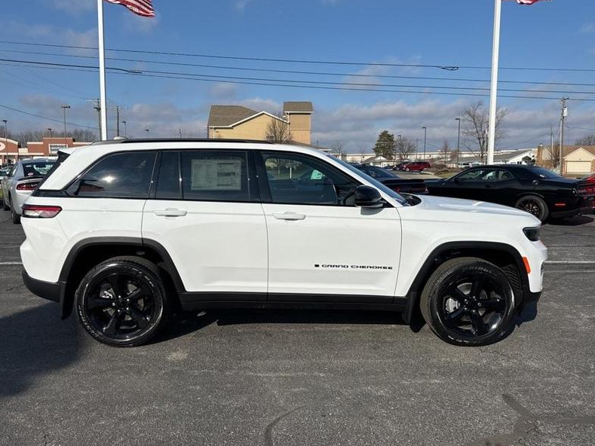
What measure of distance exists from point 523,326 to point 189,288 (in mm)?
3336

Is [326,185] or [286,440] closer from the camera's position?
[286,440]

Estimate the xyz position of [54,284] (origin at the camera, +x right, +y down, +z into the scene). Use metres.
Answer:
(-2.13, 0.54, 3.88)

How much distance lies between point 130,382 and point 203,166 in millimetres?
1870

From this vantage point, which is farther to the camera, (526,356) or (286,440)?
(526,356)

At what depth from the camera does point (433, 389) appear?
11.1 feet

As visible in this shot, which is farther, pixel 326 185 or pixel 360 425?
pixel 326 185

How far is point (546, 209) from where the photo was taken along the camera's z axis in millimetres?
10979

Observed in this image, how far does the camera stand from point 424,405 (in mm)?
3165

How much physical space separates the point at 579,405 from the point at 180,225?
3.23m

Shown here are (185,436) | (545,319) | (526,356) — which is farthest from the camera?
(545,319)

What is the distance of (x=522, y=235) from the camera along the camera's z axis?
406 cm

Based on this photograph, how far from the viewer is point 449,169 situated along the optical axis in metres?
66.2

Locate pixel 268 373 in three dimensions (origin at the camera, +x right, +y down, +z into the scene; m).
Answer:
(-0.23, 1.19, 3.59)

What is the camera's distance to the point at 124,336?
3964 mm

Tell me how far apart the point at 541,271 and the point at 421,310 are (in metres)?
1.10

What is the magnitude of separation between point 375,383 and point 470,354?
1.06 m

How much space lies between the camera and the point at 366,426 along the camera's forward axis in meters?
2.91

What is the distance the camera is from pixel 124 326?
405 cm

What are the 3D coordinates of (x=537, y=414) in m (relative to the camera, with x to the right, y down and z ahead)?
(1.59, 1.27, 3.08)

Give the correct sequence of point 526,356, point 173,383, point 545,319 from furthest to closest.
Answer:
point 545,319 > point 526,356 > point 173,383

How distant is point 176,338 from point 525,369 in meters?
3.03

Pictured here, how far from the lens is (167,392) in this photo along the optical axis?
10.7 feet
